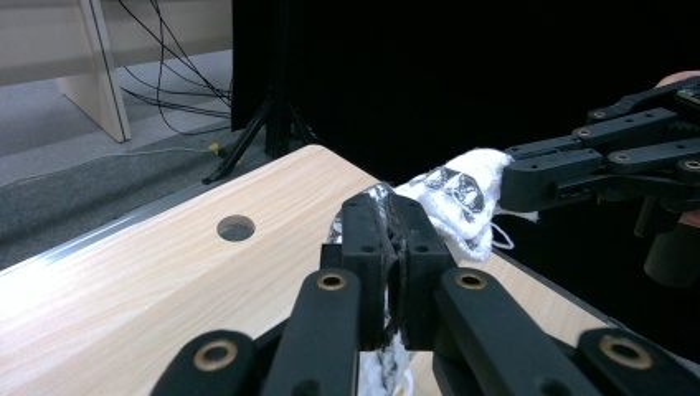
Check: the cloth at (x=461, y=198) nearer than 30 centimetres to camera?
yes

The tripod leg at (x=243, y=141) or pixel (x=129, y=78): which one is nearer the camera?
Going with the tripod leg at (x=243, y=141).

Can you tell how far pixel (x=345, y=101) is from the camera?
129.7 centimetres.

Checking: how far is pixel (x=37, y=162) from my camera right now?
Its depth is about 136.1 centimetres.

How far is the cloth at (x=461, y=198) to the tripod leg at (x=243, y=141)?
Best guess: 140.8 centimetres.

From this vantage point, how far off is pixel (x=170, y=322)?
Approximately 36.9 centimetres.

